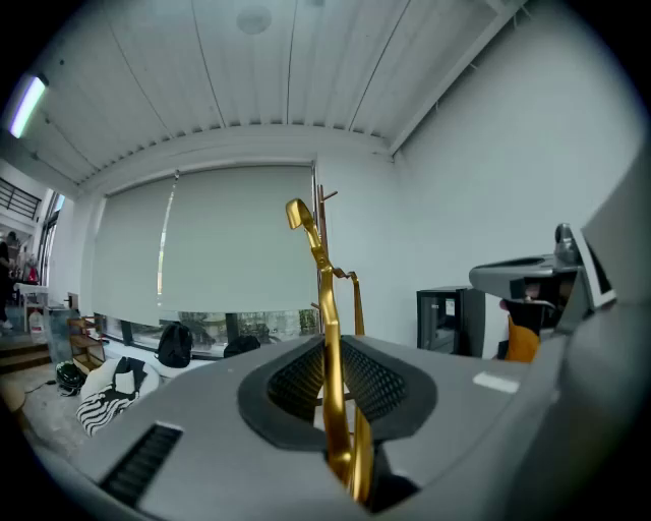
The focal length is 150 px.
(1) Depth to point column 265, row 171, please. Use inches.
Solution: 62.3 in.
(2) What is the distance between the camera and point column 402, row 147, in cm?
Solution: Roughly 159.8 cm.
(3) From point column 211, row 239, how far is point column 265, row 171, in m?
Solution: ~0.980 m
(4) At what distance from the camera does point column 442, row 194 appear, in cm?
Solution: I'd say 119.6 cm.
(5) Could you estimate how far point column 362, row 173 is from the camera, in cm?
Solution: Estimated at 160.5 cm.
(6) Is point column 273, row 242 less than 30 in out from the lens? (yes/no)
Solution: No
